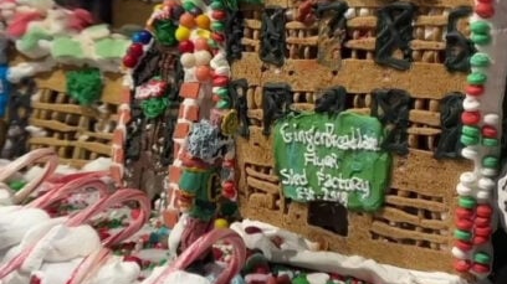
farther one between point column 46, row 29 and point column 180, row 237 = Point column 46, row 29
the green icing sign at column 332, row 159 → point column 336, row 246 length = 6.4 cm
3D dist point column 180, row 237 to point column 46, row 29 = 30.3 cm
